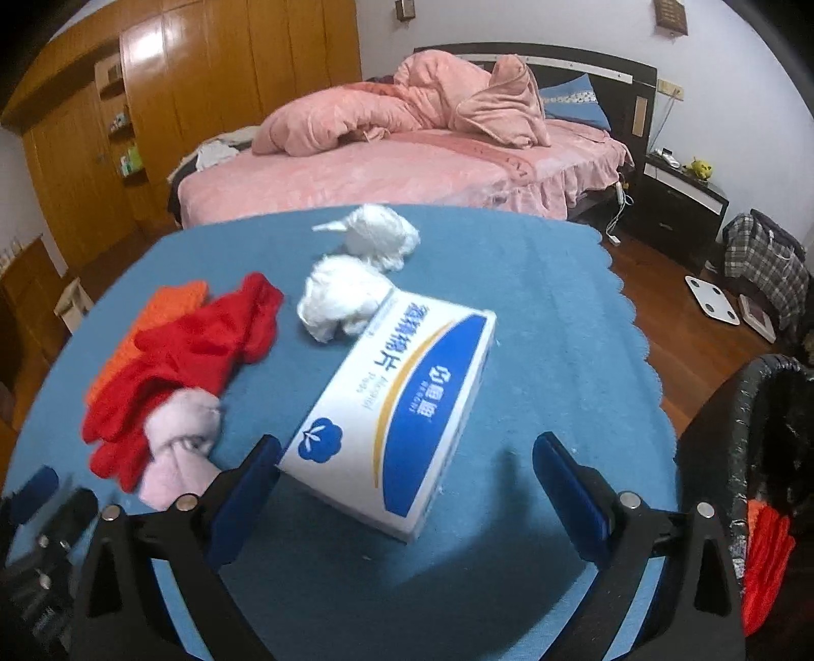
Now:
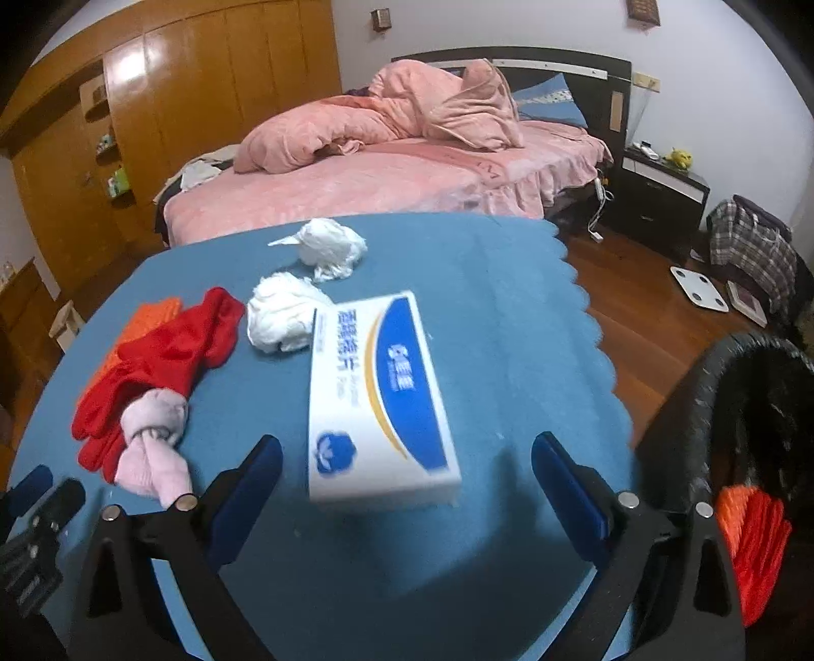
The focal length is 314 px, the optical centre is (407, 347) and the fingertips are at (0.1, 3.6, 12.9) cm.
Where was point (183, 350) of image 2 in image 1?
[218, 344]
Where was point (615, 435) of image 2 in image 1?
[665, 450]
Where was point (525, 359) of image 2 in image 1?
[593, 373]
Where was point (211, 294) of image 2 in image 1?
[250, 280]
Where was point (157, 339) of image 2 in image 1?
[185, 329]
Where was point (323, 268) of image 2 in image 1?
[371, 259]
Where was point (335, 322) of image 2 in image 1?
[400, 313]
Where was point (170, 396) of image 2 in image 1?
[203, 398]
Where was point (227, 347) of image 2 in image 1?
[267, 341]
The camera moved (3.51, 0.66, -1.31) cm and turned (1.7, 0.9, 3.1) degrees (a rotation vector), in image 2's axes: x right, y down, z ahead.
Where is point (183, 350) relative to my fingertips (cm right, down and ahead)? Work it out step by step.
Match in image 1: (218, 344)
Lens distortion: too large to triangulate
Depth ≈ 16.0 cm
Right of the camera ≈ -14.1 cm
Down from the camera ≈ 0.2 cm
From the fingertips = (right, down, depth) - fingertips = (-14.1, 0.2, 16.0) - (0.1, 3.6, 12.9) = (-14.2, -3.4, 3.1) cm
If I closed now, would that point be between the fingertips? no
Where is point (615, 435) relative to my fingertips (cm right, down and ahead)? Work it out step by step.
Match in image 1: (665, 450)
Lens distortion: too large to triangulate
Depth ≈ 13.6 cm
Right of the camera ≈ 11.2 cm
Down from the camera ≈ 4.7 cm
From the fingertips = (right, down, depth) - fingertips = (11.2, 4.7, 13.6) - (0.1, 3.6, 12.9) = (11.1, 1.1, 0.7) cm
If I closed now, would that point be between the fingertips? no
